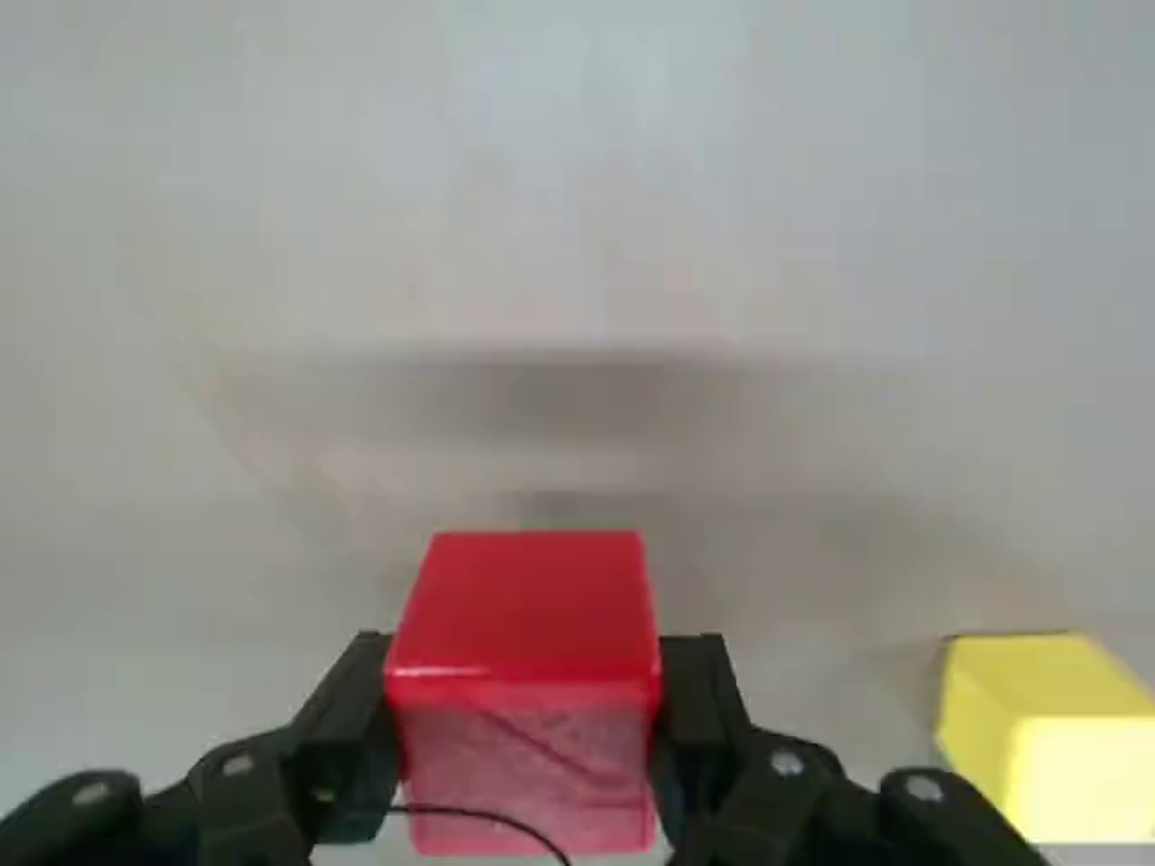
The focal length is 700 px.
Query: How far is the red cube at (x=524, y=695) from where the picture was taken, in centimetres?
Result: 11.4 cm
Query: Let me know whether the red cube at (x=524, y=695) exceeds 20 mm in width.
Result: yes
